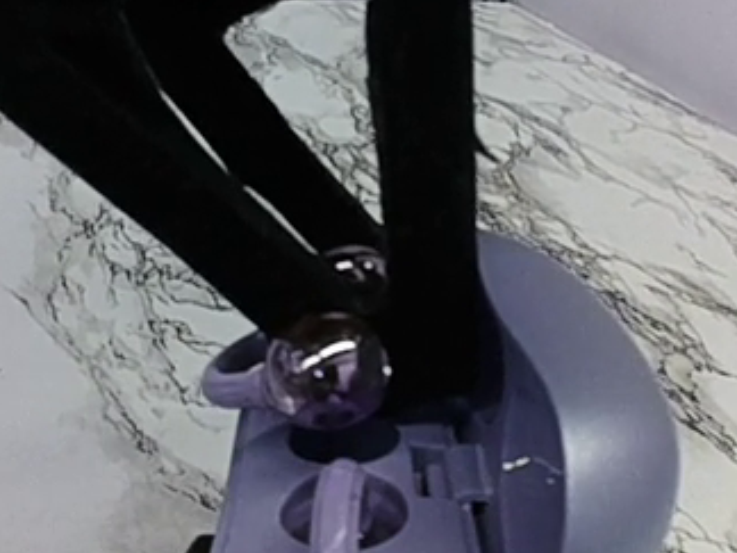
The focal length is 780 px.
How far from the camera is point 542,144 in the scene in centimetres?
50.6

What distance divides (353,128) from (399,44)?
405 millimetres

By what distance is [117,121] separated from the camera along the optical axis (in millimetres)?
78

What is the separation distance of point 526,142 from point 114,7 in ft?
1.48

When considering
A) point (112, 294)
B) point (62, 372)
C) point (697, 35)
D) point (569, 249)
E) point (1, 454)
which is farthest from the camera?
point (697, 35)

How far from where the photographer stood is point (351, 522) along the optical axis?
0.07m

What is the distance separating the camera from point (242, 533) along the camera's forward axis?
3.03 inches

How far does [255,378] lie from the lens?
0.09m

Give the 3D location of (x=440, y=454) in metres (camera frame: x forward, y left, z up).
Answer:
(0.089, -0.008, -0.020)

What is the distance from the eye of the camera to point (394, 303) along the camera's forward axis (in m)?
0.09

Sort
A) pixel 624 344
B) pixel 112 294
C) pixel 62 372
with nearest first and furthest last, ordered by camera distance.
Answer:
pixel 624 344 < pixel 62 372 < pixel 112 294

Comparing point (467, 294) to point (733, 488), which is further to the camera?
point (733, 488)

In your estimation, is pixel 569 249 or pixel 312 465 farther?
pixel 569 249

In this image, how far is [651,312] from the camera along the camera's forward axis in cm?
36.8

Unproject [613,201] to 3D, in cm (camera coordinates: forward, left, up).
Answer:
(45.9, -14.8, 4.3)

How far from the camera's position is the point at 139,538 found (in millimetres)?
221

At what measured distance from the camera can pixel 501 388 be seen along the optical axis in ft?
0.26

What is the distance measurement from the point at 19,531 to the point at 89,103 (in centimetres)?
18.1

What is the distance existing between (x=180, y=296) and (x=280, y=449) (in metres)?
0.24

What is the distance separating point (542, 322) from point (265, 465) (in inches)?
1.39

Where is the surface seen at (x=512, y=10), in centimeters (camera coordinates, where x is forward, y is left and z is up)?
(78.6, -15.5, 27.8)

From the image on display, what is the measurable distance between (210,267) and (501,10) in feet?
2.46

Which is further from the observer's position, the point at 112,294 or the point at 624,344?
the point at 112,294
